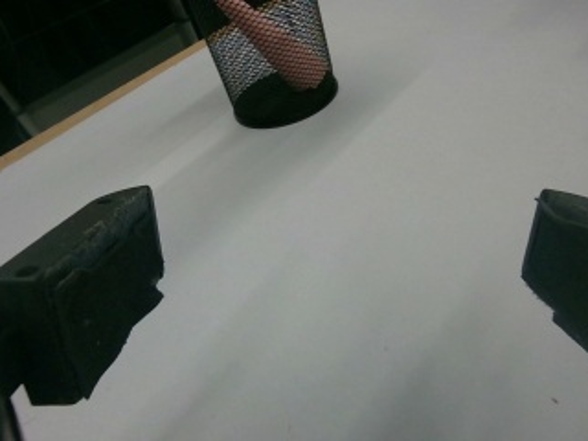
The picture puts the surface at (495, 348) at a depth of 5.1 inches.
The z-distance from the camera to the surface at (30, 45) is 56.4 inches.
The 3D distance between the surface at (495, 348) and the surface at (63, 353) comes to 4.9 inches.
Of the surface at (305, 232) and the surface at (474, 399), the one farther from the camera is the surface at (305, 232).
The actual distance between the surface at (305, 232) and the surface at (474, 399) is close to 4.1 inches.
The distance between the camera and the surface at (533, 98) comes out to 9.0 inches.
Weighing the surface at (486, 342) against the surface at (63, 353) for camera distance, the nearer is the surface at (63, 353).
Straight-line distance, the surface at (533, 98) to the surface at (486, 342): 6.6 inches.
